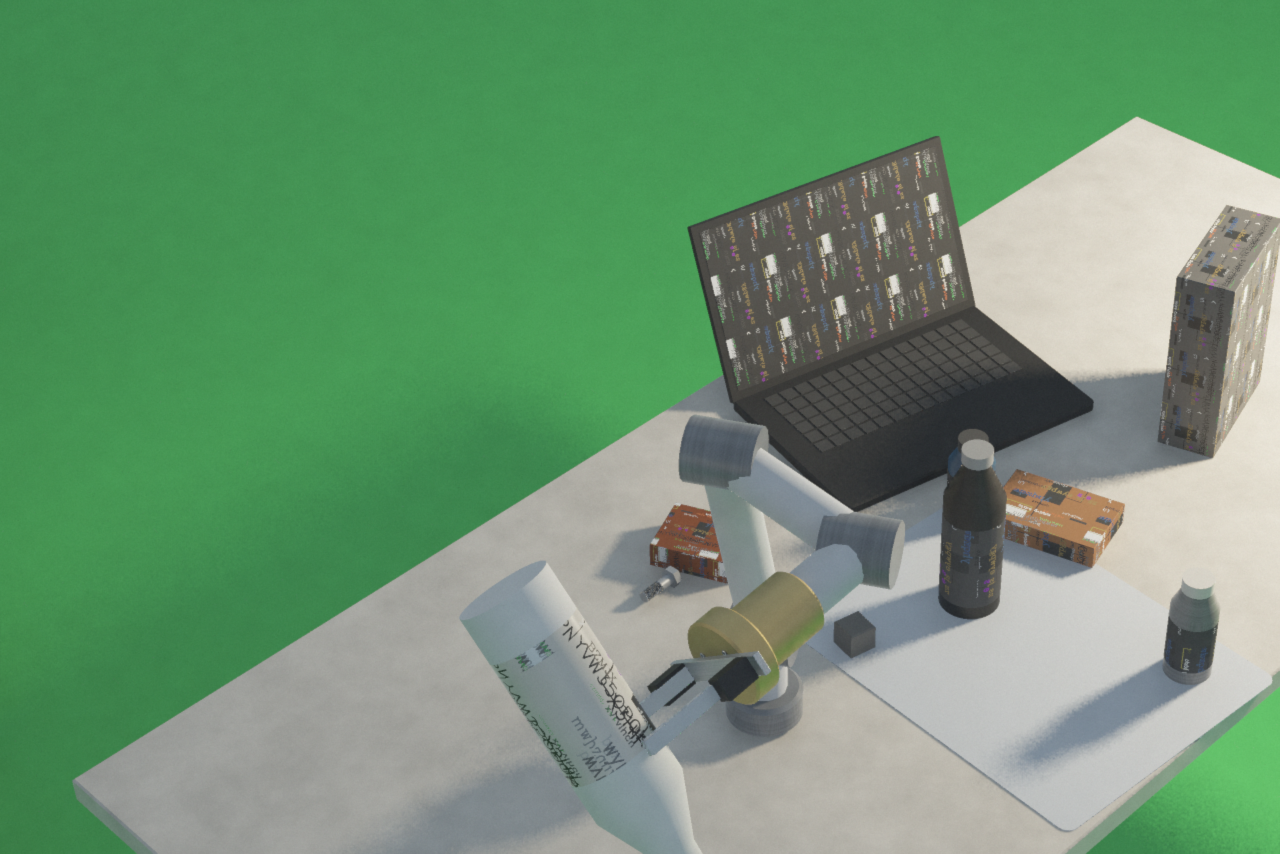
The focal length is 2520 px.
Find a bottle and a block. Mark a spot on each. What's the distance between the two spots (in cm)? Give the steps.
Bottle: pixel (972, 536), depth ≈ 238.7 cm
Block: pixel (854, 634), depth ≈ 239.9 cm
Gap in the image plane ≈ 14.5 cm
Depth gap = 239.9 - 238.7 = 1.2 cm
Distance = √(gap in the image plane² + depth gap²) = √(14.5² + 1.2²) = 14.5 cm
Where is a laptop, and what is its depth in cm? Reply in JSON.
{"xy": [867, 329], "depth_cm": 278.4}
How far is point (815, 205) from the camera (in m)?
2.73
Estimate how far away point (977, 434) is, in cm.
252.4
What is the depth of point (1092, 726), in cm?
233.2
